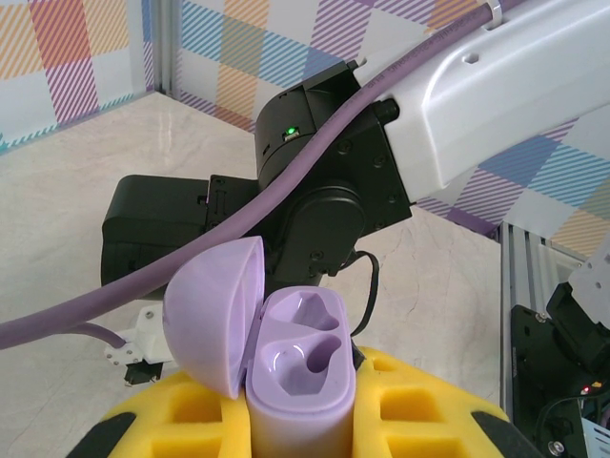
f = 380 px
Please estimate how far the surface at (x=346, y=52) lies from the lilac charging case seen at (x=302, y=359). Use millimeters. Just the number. 656
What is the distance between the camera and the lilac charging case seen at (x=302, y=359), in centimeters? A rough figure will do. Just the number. 7
